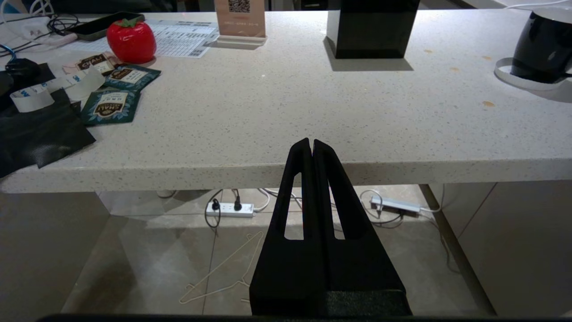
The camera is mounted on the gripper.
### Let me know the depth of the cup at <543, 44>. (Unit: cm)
44.2 cm

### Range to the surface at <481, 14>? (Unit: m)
0.748 m

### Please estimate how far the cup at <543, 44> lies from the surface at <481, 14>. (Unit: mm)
386 mm

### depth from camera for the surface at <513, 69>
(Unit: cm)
49.6 cm

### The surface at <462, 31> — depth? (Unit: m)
0.662 m

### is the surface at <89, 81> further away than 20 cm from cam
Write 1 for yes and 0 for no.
1

